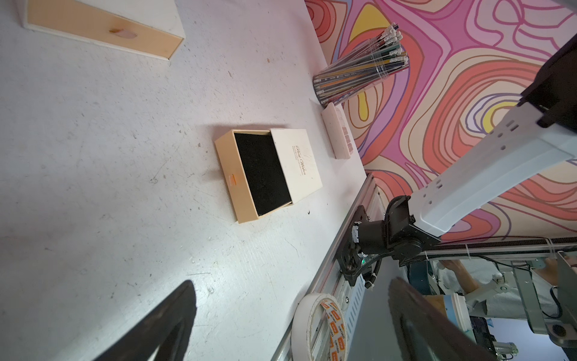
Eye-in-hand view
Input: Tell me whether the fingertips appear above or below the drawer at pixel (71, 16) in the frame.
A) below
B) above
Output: A)
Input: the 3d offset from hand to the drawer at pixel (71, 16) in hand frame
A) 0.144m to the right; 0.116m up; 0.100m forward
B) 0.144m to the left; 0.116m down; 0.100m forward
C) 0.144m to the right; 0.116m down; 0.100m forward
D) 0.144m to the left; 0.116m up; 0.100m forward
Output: D)
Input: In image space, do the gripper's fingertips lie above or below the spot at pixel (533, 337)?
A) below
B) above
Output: B)
